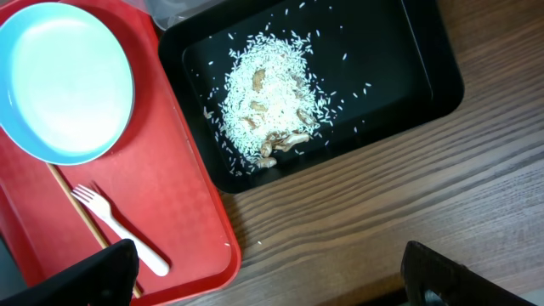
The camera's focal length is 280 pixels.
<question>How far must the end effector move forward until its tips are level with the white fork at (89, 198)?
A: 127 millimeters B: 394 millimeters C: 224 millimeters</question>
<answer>C</answer>
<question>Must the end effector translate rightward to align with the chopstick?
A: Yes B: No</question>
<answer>B</answer>
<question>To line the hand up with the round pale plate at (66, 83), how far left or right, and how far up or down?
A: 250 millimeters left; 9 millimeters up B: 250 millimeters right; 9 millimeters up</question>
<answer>A</answer>
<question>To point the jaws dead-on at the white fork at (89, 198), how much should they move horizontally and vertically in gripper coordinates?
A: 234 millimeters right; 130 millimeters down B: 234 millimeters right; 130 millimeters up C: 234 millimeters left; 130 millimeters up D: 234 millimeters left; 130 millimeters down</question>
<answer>D</answer>
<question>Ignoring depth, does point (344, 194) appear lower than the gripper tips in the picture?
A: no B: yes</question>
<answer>A</answer>
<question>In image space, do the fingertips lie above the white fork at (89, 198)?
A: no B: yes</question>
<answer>A</answer>
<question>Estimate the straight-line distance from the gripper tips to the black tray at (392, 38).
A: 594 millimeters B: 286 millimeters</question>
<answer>B</answer>
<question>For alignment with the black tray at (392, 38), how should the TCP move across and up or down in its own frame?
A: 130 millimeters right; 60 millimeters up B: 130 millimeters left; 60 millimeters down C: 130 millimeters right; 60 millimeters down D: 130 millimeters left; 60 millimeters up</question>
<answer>A</answer>
